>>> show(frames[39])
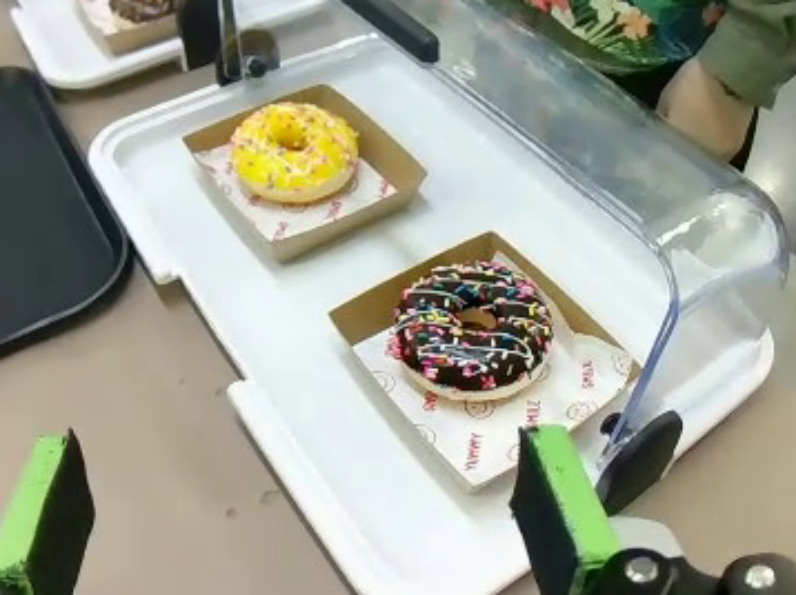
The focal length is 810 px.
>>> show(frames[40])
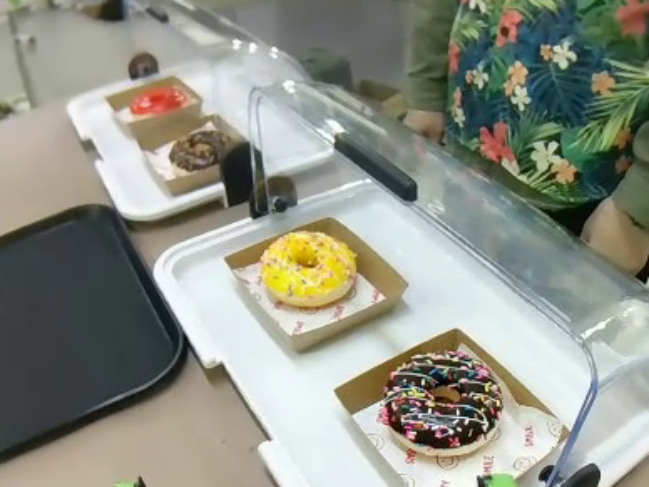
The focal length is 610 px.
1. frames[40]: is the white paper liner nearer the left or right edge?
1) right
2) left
1)
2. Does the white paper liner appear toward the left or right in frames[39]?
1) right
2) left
1)
